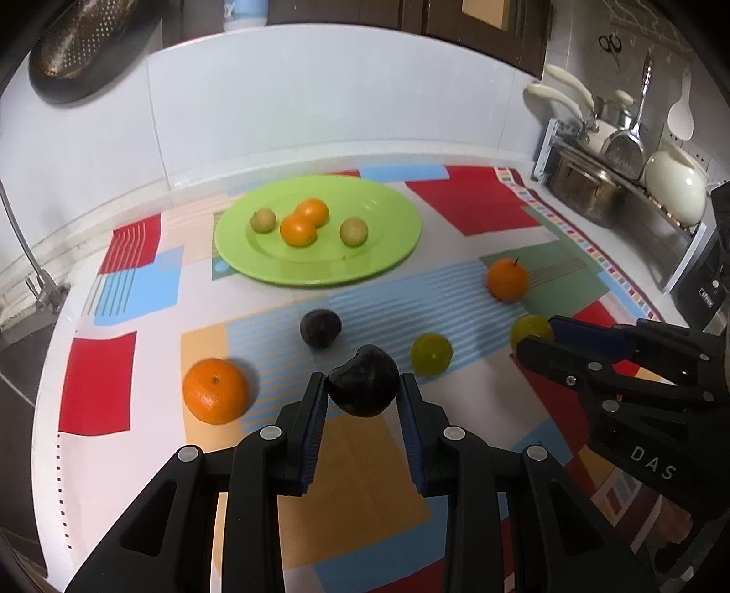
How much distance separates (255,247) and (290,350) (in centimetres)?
12.5

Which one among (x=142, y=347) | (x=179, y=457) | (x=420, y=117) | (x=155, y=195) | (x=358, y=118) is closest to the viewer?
(x=179, y=457)

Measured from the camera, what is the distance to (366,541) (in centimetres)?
11.2

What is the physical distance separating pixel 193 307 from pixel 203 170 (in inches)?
8.64

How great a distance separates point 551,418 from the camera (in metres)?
0.161

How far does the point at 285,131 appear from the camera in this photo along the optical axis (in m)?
0.315

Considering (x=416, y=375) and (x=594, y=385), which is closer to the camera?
(x=594, y=385)

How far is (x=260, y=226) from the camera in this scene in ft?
0.878

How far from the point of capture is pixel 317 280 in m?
0.216

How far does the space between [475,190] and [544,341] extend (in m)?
0.365

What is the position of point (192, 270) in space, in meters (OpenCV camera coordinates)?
(-0.172, -0.039, 0.245)

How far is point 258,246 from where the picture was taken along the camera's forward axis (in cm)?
26.1

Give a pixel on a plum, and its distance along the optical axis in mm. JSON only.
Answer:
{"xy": [363, 388], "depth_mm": 106}

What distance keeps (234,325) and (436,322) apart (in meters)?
0.160

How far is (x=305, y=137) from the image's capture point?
0.333m

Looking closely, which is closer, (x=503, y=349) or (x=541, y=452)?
(x=541, y=452)

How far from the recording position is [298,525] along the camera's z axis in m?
0.116

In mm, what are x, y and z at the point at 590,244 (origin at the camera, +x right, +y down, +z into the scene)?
(385, -110, 347)
